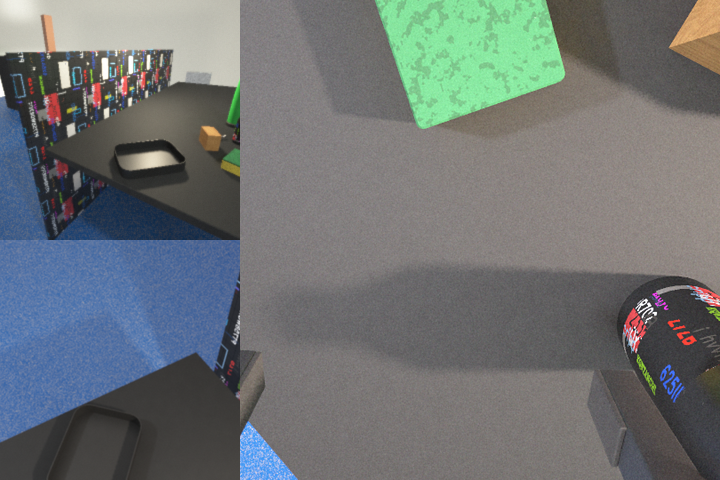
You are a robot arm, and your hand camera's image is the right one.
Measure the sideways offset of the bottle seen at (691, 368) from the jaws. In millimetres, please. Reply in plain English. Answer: 104 mm right, approximately.
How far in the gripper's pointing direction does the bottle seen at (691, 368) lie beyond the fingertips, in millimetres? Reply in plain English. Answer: Looks like 47 mm.
